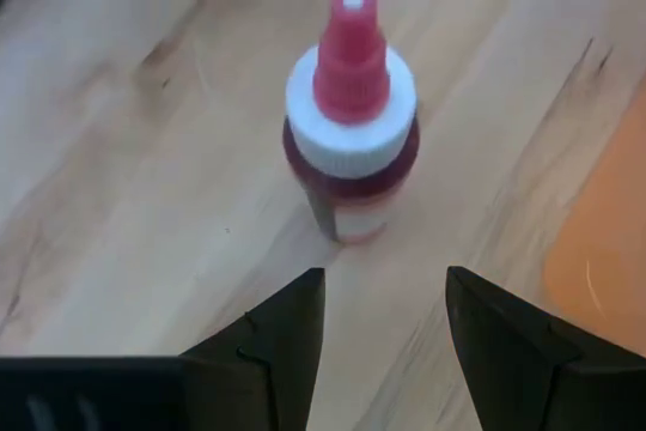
hand lateral shift for the pink bottle at [351, 120]:
Left by 0.011m.
range to the pink bottle at [351, 120]:
0.082m.
wrist-cam vertical offset from the gripper's centerline to the pink bottle at [351, 120]:
Up by 0.047m.
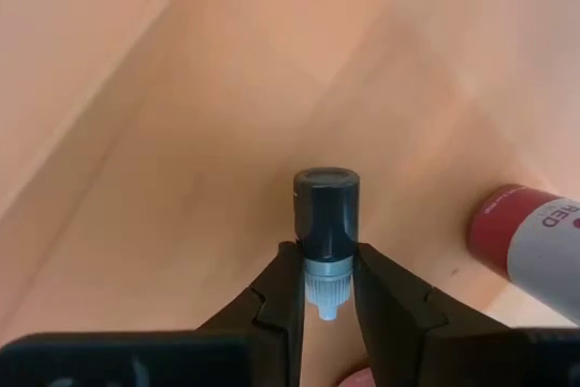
hand lateral shift for the red-labelled bottle:
Right by 0.070m.
range to the red-labelled bottle:
0.104m.
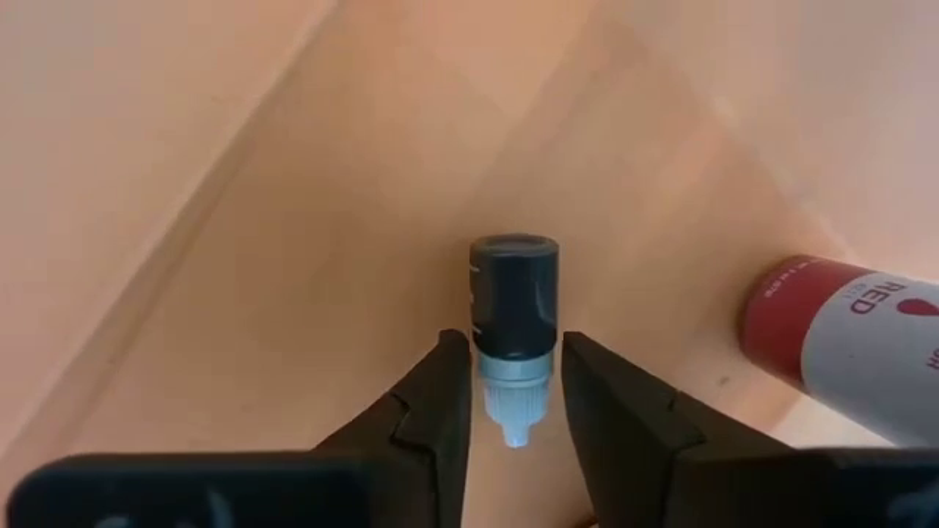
hand lateral shift for the small food coloring bottle at [514, 341]:
Left by 0.002m.
range to the red-labelled bottle at [851, 336]:
0.103m.
